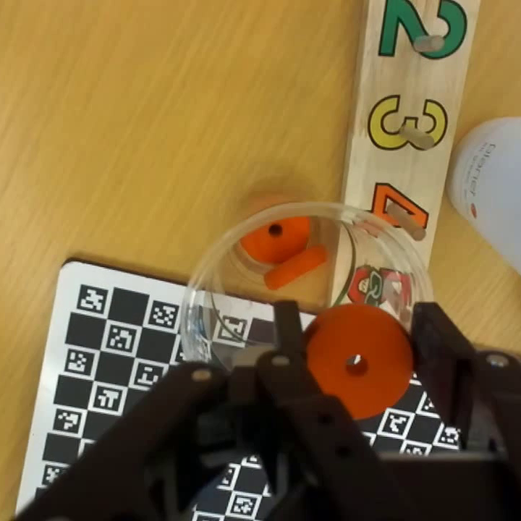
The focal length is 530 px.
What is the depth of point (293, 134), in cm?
27.7
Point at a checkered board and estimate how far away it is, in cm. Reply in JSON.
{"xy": [113, 349], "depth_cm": 30.3}
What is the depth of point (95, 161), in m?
0.273
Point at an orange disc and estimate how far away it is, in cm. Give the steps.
Location: (361, 359)
Edge pixels: (316, 318), (403, 393)
Span in pixels = √((403 − 316)² + (393 − 318)²) = 115 px
Real span ≈ 3.7 cm
Depth = focal length × real span / span in pixels = 530 × 3.7 / 115 = 17.1 cm
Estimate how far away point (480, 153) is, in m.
0.257
